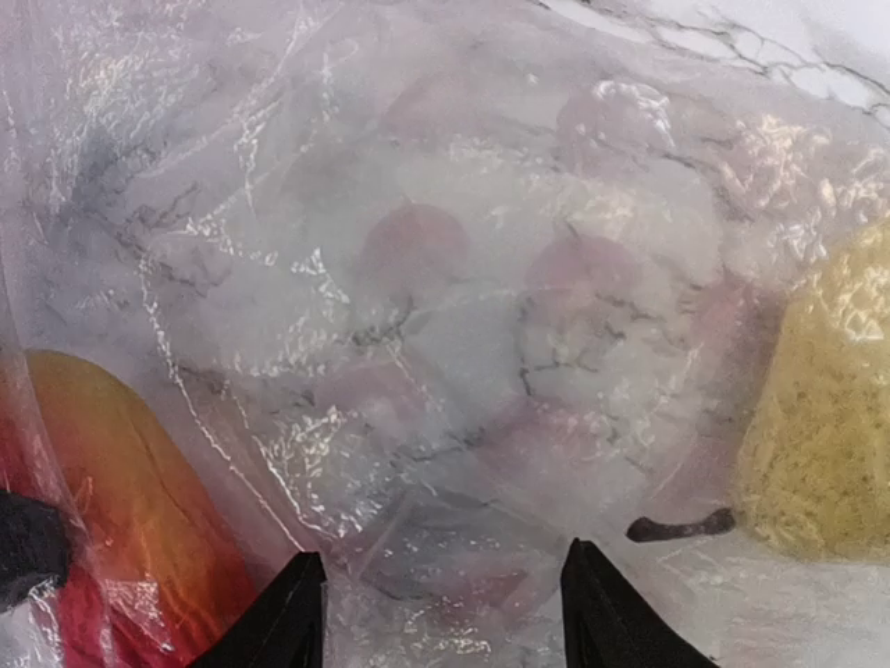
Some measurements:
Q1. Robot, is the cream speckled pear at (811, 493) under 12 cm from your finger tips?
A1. yes

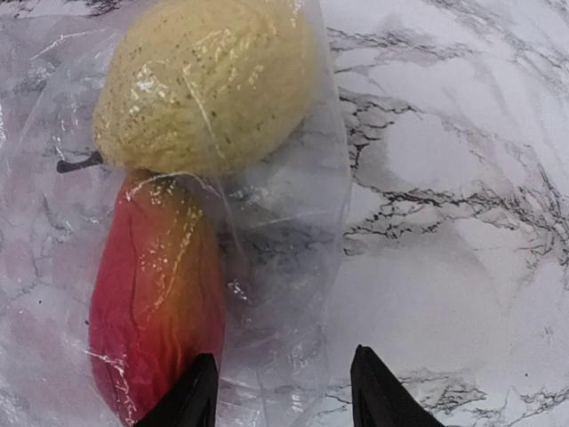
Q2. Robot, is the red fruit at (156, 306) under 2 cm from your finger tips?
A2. no

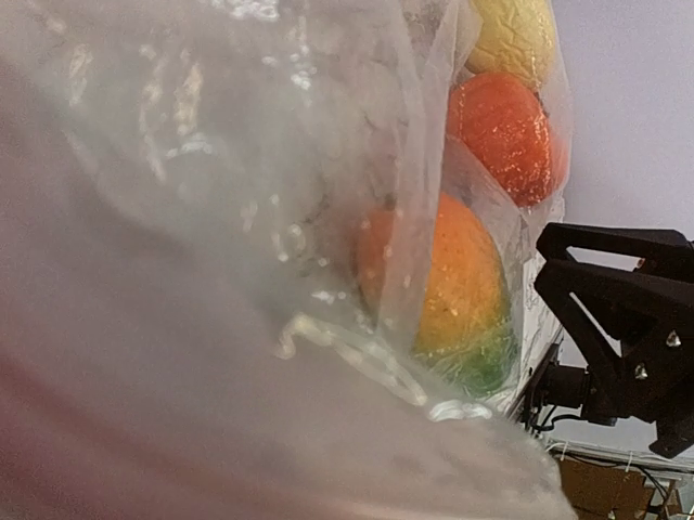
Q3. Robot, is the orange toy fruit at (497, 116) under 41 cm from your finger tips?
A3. yes

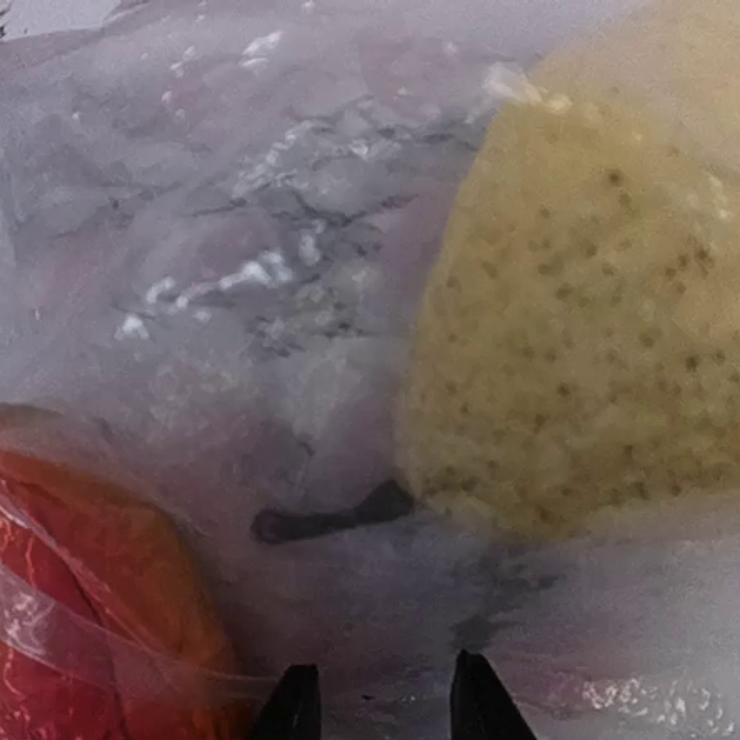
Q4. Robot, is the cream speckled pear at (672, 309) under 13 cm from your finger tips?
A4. yes

